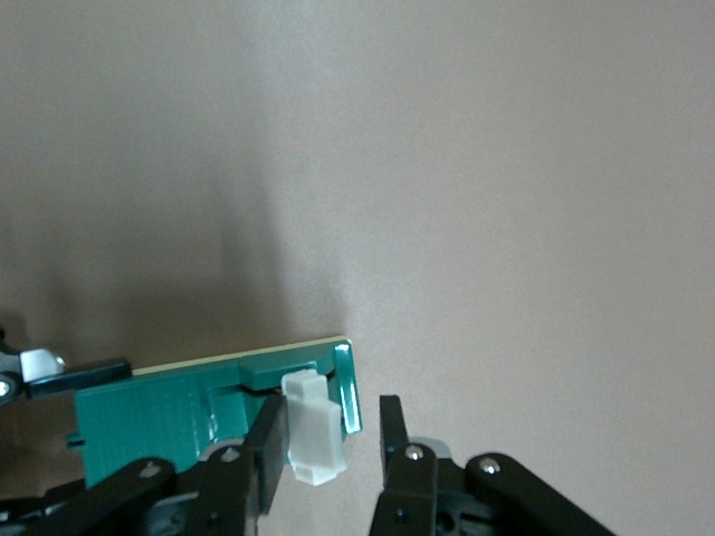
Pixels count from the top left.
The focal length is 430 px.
Give me the direct distance from the point at (497, 421) to the point at (589, 394). Answer in cm. Return JSON.
=> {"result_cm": 6.2}
How far does the camera sit from the point at (327, 268), in cm? Return JSON.
=> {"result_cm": 23.0}
From the point at (327, 268), how far is the point at (440, 88), in cm? Return JSON.
=> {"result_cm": 12.2}
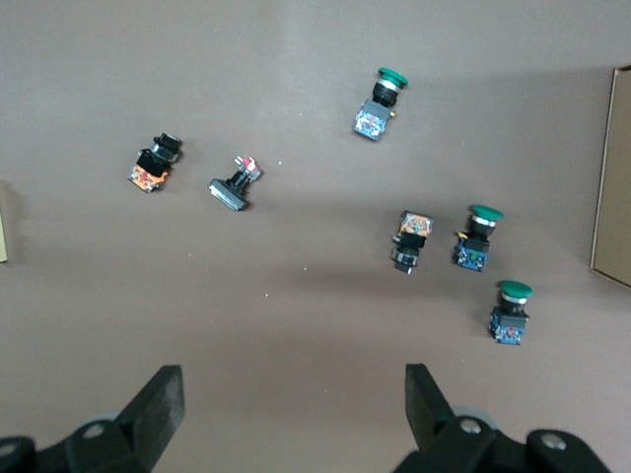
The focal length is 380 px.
Give me the direct distance from the point at (124, 198) to the point at (128, 98). Answer in cm. Return JSON.
=> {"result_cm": 13.3}
How far does the camera sit from the point at (34, 313), in cm? Return JSON.
=> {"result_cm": 57.8}
From the point at (426, 21), how far is the point at (556, 343), in cm? Return JSON.
=> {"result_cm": 45.3}
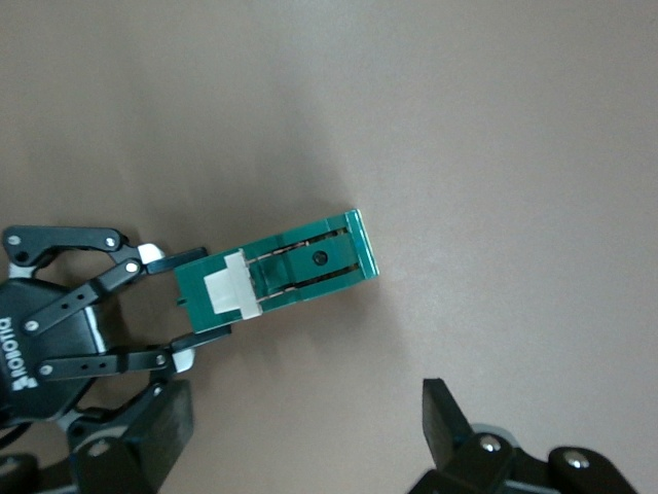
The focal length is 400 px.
Give me the direct distance from the point at (1, 305) to the point at (314, 352). Answer in cm. Return JSON.
=> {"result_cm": 18.1}
How far does the camera sit from the point at (556, 433), in cm? Return JSON.
=> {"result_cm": 26.5}
From the point at (165, 119), how far is the point at (593, 45), in cm? Return JSON.
=> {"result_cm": 29.3}
